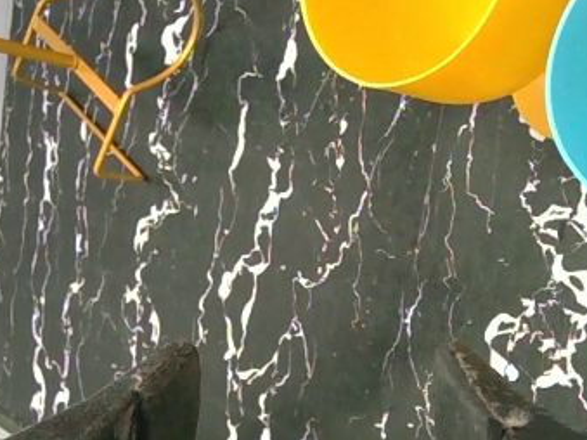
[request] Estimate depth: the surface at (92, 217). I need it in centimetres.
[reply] 65.9 cm
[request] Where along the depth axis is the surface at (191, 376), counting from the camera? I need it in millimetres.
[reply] 139 mm
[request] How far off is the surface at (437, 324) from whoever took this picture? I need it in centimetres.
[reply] 41.9 cm
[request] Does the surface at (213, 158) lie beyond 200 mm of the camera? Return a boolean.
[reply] True
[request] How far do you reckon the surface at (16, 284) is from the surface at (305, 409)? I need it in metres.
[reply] 0.382 m
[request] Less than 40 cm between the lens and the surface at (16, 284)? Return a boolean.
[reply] False
